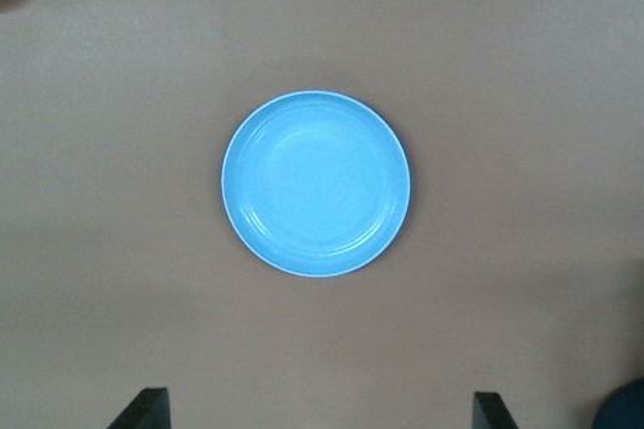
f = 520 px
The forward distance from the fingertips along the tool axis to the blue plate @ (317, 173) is 40.6 centimeters.
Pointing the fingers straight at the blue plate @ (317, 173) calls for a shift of 3.2 centimeters to the left and 5.9 centimeters up.
